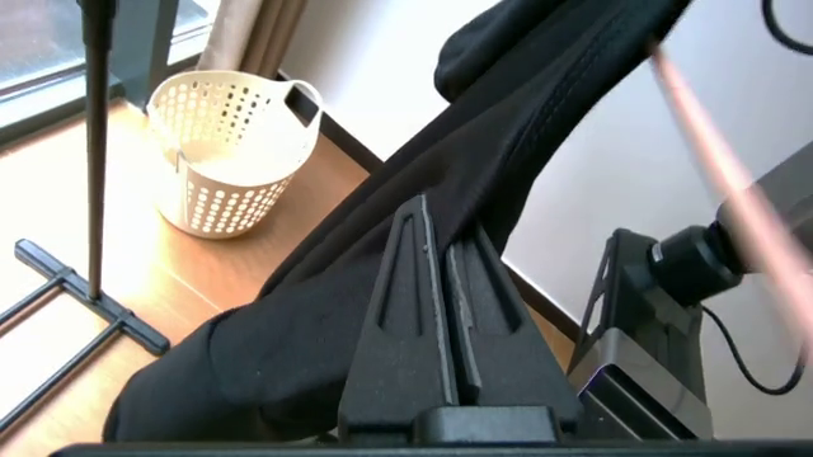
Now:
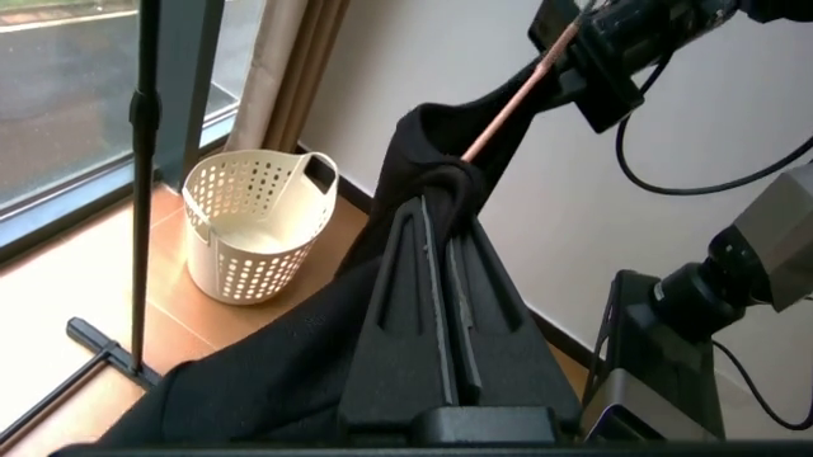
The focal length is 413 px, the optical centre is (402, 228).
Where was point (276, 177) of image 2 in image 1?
[253, 104]
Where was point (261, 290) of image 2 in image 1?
[232, 224]
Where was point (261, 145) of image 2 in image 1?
[237, 67]
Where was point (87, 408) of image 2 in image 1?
[39, 335]
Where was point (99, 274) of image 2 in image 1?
[52, 195]
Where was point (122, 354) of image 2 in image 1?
[78, 281]
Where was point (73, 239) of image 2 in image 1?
[19, 153]
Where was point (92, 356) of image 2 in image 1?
[44, 280]
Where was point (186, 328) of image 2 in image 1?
[150, 259]
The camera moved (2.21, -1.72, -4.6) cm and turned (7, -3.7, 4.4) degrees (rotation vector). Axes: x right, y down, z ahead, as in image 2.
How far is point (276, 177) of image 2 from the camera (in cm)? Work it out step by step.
In image 1: (253, 104)
Lens distortion: small
With the camera's turn undone = (253, 104) rotated by (-7, 3.7, -4.4) degrees = (279, 169)
Shift in y = 169 − 177 = -8 px, too small to triangulate
Depth by eye ≈ 121.9 cm
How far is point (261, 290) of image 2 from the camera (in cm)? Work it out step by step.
In image 1: (232, 224)
Lens distortion: small
With the camera's turn undone = (232, 224) rotated by (-7, 3.7, -4.4) degrees = (263, 286)
Shift in y = 286 − 290 = -4 px, too small to triangulate
Depth by eye ≈ 113.7 cm
